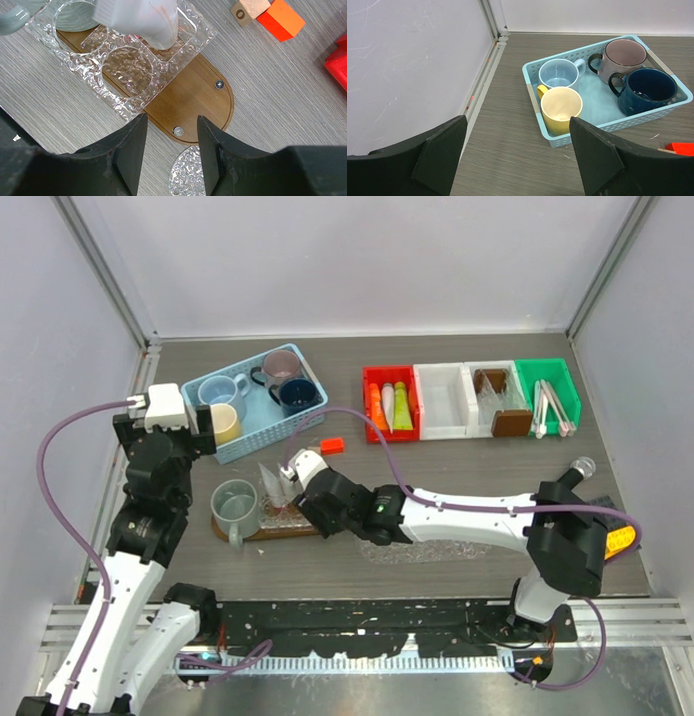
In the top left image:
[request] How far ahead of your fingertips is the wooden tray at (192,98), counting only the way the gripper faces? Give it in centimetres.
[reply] 5.6cm
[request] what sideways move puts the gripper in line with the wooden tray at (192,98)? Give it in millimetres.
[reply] 25mm right
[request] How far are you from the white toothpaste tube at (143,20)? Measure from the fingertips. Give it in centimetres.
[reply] 9.6cm
